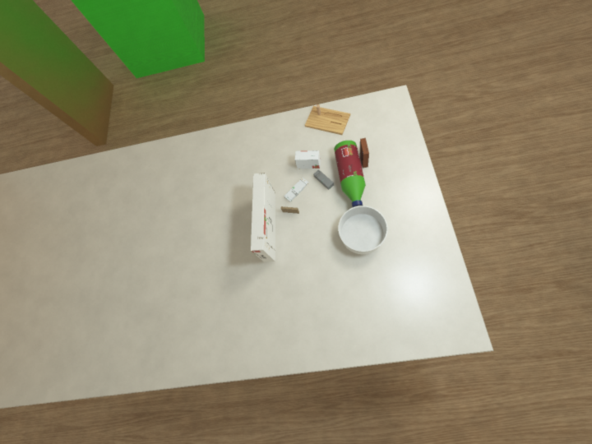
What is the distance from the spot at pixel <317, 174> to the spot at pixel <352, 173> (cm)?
11.8
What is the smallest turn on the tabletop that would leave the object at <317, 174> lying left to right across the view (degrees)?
49
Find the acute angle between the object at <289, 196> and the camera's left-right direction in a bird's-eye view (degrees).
46
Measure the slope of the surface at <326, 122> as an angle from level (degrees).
3
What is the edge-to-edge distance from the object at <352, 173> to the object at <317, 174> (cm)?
2.1
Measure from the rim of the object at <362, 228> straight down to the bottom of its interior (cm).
4.3
